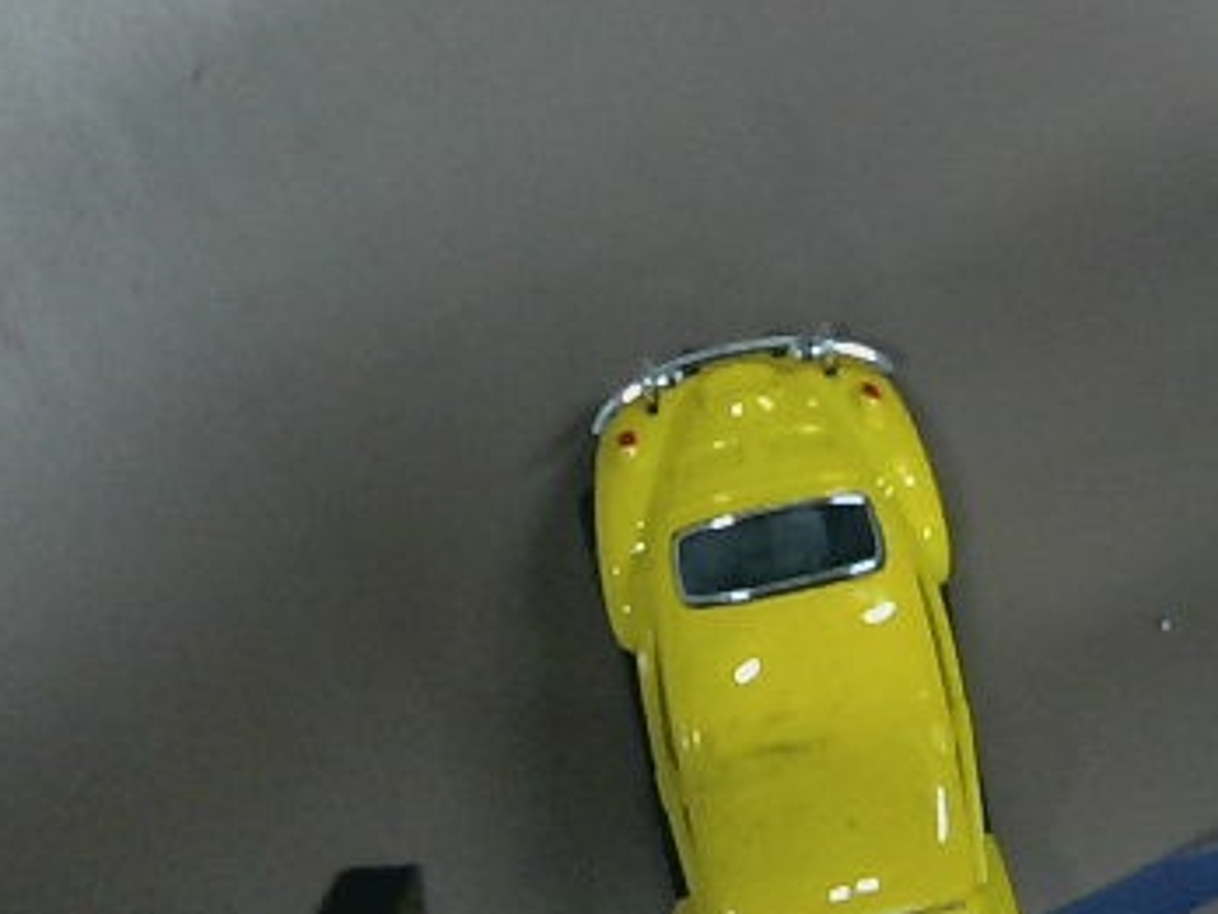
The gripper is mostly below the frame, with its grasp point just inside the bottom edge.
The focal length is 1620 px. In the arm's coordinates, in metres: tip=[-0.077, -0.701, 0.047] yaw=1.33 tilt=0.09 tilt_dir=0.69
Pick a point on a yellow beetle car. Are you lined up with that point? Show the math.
Yellow beetle car: pixel (764, 499)
Spot straight below the gripper: (862, 764)
Gap right in the picture ≈ -0.011 m
Gap up in the picture ≈ 0.031 m
Picture right, in the arm's axes = (cos(yaw), sin(yaw)) = (cos(1.33), sin(1.33)) = (0.238, 0.971)
Picture up, in the arm's axes = (-sin(yaw), cos(yaw)) = (-0.971, 0.238)
Move = gap right × picture right + gap up × picture up = -0.011 × (0.238, 0.971) + 0.031 × (-0.971, 0.238) = (-0.033, -0.003) m
Goal = tip + move = (-0.077, -0.701) + (-0.033, -0.003) = (-0.110, -0.704) m
Length of the move = √((-0.033)² + (-0.003)²) = 0.033 m
Lined up (within 0.02 m)? 0.033 ≥ 0.02, so no
